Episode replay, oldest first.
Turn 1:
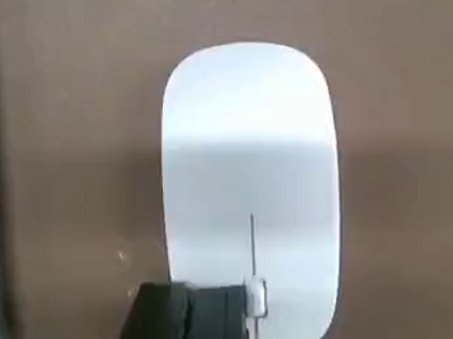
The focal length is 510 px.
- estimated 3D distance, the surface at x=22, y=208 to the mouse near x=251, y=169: 86 mm
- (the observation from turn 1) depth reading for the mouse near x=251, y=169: 170 mm
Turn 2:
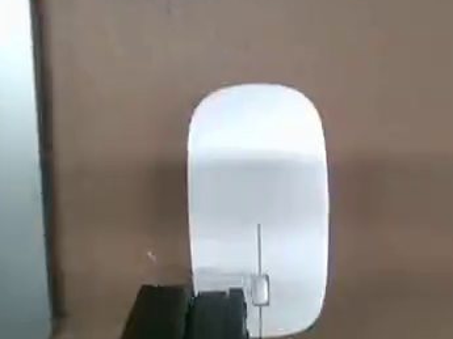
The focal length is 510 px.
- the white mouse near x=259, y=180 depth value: 213 mm
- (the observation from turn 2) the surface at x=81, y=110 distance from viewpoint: 223 mm
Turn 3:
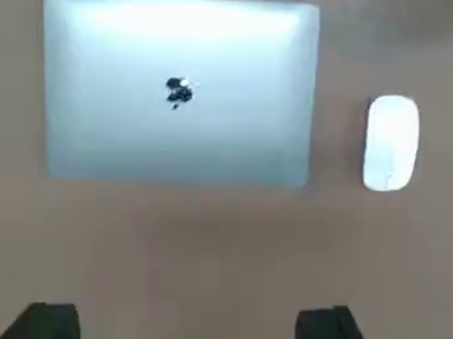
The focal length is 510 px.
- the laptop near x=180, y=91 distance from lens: 575 mm
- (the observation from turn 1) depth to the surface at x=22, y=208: 187 mm
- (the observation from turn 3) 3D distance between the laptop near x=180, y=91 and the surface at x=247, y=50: 88 mm
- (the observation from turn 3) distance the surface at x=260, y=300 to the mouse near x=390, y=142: 251 mm
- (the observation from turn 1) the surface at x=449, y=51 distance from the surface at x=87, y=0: 129 mm
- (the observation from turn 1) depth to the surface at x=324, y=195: 172 mm
